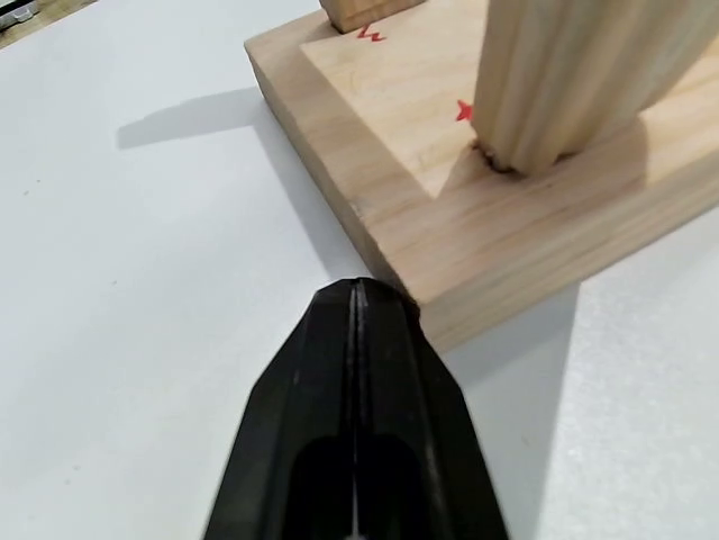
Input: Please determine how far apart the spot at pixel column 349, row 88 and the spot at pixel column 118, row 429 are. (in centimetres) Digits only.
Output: 12.7
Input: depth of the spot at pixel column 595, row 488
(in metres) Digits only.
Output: 0.073
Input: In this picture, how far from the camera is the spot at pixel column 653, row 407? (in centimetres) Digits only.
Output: 7.9
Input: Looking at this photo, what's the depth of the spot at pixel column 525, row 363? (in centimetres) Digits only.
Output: 8.5
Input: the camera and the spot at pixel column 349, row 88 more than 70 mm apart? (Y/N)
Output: Y
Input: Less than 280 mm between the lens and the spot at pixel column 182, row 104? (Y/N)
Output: Y
